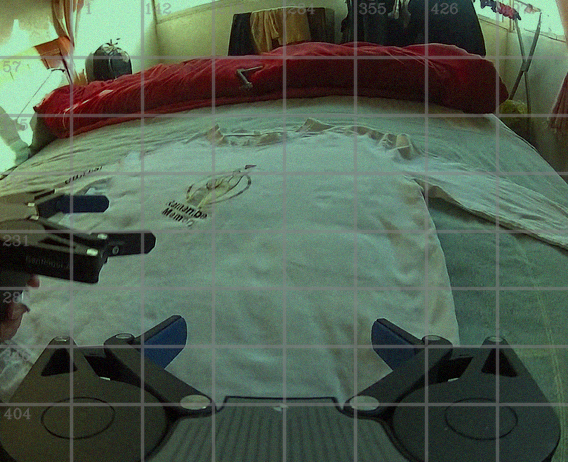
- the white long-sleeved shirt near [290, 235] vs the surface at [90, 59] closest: the white long-sleeved shirt near [290, 235]
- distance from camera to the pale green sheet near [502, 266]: 21.2 cm
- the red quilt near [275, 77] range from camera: 70.5 cm
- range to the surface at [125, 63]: 155.5 cm
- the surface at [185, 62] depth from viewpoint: 99.2 cm
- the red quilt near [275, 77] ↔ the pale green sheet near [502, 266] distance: 70.5 cm
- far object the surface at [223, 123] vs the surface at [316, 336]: the surface at [223, 123]
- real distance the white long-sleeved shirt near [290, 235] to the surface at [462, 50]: 85.6 cm
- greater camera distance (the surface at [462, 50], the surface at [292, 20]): the surface at [292, 20]
